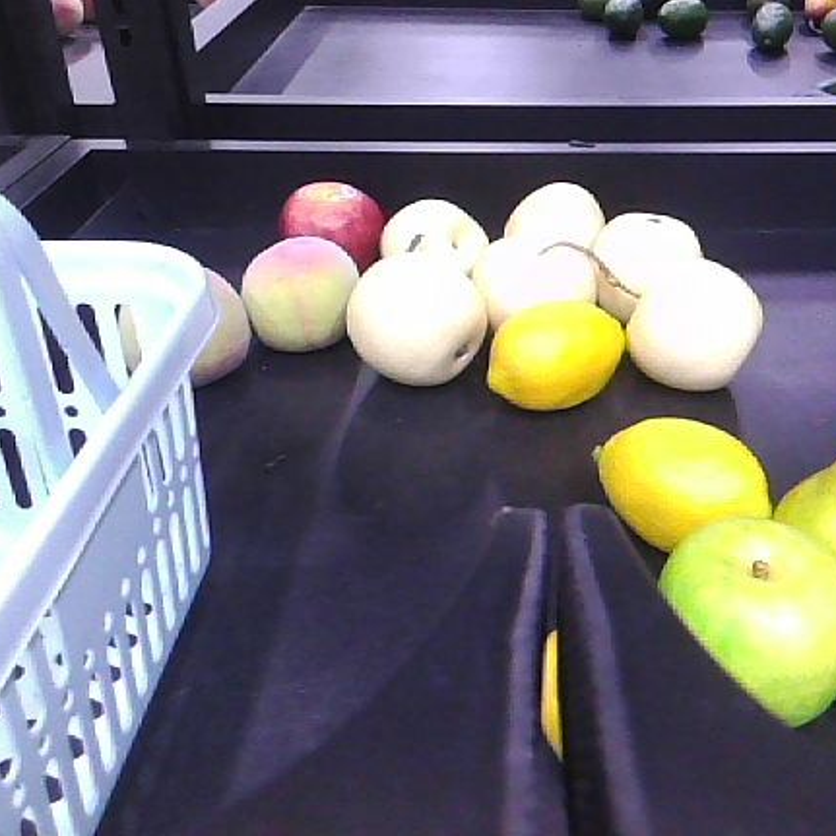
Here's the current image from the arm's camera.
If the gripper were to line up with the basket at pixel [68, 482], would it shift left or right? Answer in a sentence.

To bring the tool in line with the basket at pixel [68, 482], nudge it left.

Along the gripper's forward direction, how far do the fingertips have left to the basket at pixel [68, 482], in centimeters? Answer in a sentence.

In the pointing direction, the distance still to close between the jaws and the basket at pixel [68, 482] is 15.0 cm.

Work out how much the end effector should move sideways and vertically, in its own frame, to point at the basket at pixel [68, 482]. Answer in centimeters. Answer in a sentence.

The sideways and vertical offset from the gripper's axis to the basket at pixel [68, 482] is 13.9 cm left and 6.9 cm down.

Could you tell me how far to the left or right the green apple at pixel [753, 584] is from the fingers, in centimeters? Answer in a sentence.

The arm's lateral step to align the jaws with the green apple at pixel [753, 584] is 8.1 cm right.

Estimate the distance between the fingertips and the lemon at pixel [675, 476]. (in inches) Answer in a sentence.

The lemon at pixel [675, 476] is located 13.3 in from the end effector's fingertips.

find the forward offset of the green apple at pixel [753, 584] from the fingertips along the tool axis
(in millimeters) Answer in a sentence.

The forward offset of the green apple at pixel [753, 584] from the gripper's fingertips along the tool axis is 211 mm.

